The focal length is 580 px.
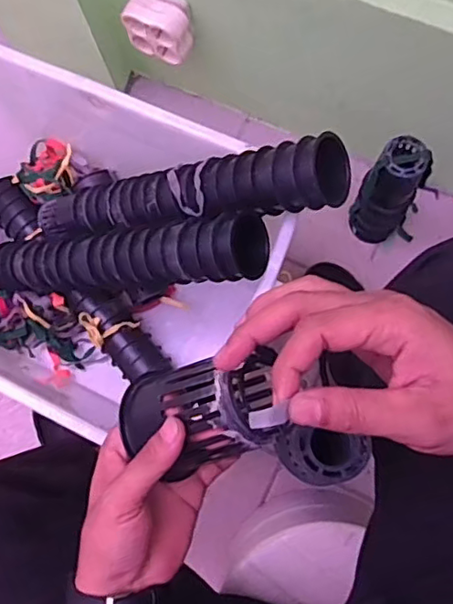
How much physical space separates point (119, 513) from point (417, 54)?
0.786m

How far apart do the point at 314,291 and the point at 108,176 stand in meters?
0.697

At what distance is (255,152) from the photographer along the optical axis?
657mm

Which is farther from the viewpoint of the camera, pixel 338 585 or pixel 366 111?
pixel 366 111

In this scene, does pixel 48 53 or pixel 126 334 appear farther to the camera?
pixel 48 53

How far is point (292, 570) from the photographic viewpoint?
59.5 centimetres

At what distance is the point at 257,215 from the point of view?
2.175 ft

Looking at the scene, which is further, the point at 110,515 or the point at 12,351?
the point at 12,351

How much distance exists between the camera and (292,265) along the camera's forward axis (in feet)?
3.218

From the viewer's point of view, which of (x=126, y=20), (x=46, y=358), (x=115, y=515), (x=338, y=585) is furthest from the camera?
(x=46, y=358)

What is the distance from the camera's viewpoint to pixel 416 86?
0.894 meters

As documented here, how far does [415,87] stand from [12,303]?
2.316 feet

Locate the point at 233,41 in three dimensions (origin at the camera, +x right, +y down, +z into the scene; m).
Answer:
(0.010, -0.411, 0.924)

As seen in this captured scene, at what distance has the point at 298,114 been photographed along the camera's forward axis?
984 millimetres

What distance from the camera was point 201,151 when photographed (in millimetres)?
725

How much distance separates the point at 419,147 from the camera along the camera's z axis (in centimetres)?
78.3

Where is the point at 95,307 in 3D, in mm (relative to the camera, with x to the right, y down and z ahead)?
(-204, 9, 896)

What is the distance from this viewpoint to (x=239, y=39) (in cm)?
91.2

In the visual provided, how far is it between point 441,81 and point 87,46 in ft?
1.820

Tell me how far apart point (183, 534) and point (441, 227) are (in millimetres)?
768

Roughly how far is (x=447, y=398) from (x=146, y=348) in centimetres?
65.6

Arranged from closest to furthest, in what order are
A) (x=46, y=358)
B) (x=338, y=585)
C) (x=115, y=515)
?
(x=115, y=515), (x=338, y=585), (x=46, y=358)

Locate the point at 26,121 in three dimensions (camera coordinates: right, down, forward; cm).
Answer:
(-31.5, -28.5, 91.2)
